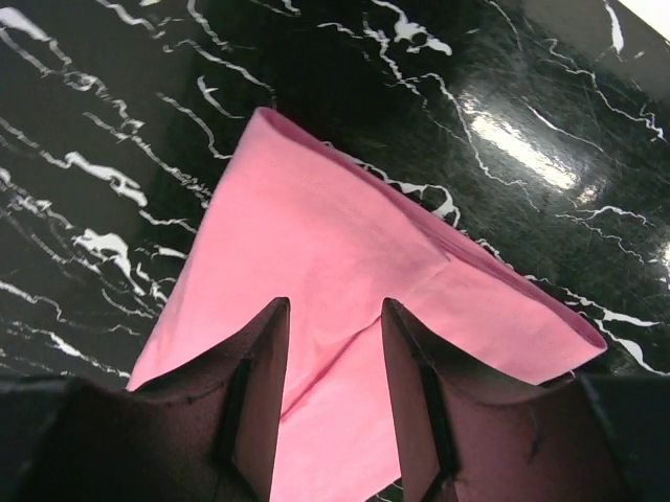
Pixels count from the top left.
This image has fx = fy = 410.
In this picture, how far from the camera is the point at (337, 438)? I need it in centimeters. -> 32.9
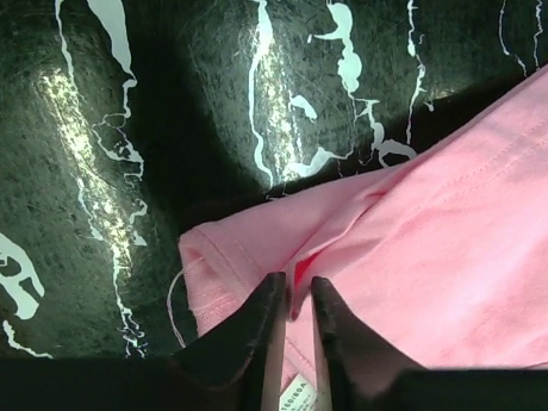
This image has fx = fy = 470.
In this picture, how far from the camera is the point at (287, 346)? I need it in centimeters. -> 17.6
